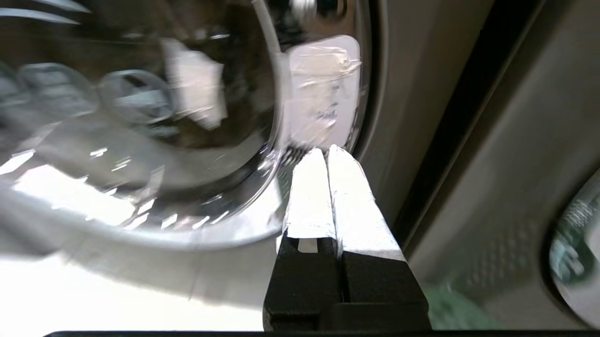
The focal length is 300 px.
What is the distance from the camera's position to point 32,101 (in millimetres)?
242

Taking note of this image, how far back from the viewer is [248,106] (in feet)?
0.741

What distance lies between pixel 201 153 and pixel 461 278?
31.6cm

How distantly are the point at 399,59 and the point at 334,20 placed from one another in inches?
1.96

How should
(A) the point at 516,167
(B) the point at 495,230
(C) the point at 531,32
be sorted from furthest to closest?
1. (B) the point at 495,230
2. (A) the point at 516,167
3. (C) the point at 531,32

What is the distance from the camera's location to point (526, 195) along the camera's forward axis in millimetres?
231

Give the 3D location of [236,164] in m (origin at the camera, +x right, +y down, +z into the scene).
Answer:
(-0.058, -0.002, 0.274)

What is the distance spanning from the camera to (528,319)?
35.2 cm

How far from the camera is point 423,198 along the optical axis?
308 mm

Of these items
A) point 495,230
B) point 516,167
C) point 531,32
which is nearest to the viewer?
point 531,32

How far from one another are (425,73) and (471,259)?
0.214m

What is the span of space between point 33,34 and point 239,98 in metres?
0.143

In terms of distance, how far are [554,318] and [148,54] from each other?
1.536 ft

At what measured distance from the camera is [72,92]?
0.770 feet

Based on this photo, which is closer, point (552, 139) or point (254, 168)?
point (552, 139)

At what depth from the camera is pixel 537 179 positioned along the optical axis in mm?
217

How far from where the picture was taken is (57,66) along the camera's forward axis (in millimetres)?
218

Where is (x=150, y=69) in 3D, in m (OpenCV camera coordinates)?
(-0.107, -0.069, 0.214)

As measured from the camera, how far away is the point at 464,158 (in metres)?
0.245

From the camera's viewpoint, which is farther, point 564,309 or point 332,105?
point 564,309

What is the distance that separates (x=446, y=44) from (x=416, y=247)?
237 mm

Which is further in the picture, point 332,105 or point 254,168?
point 254,168

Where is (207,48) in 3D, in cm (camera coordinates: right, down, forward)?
(-6.2, -7.8, 20.0)
